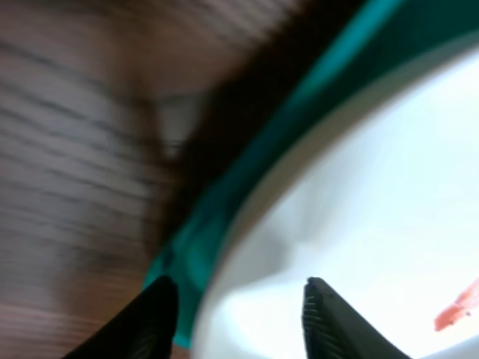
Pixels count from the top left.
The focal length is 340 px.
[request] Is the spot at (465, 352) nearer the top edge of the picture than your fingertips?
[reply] No.
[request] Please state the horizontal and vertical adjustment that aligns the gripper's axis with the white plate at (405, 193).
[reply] 5.4 cm right and 1.9 cm up in the end effector's frame.
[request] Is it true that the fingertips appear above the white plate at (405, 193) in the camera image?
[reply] No.
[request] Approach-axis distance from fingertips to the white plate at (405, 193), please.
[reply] 2.3 cm along the approach axis.
